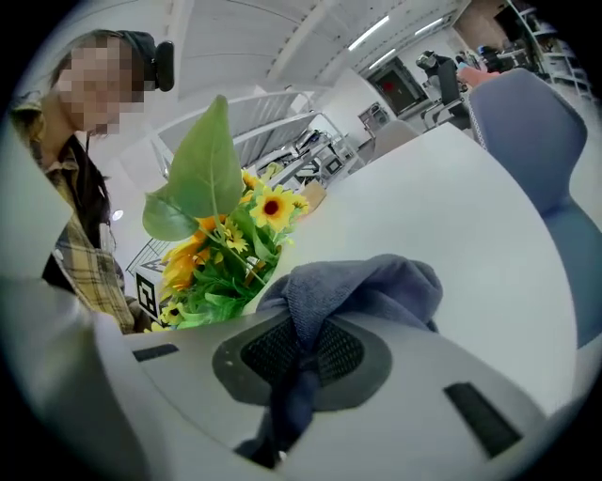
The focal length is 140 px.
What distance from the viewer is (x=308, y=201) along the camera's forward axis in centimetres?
52.1

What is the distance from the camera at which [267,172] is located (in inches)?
41.51

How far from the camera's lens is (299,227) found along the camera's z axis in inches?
20.26

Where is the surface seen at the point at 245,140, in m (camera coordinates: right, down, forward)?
(-0.472, -0.765, 0.953)

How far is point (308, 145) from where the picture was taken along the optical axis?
154.1 cm

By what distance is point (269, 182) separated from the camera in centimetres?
99.7

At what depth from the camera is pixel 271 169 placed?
1065mm

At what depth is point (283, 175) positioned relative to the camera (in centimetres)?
107.4

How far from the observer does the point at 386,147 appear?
2.797 ft

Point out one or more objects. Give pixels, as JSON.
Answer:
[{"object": "blue-grey cloth", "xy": [362, 287]}]
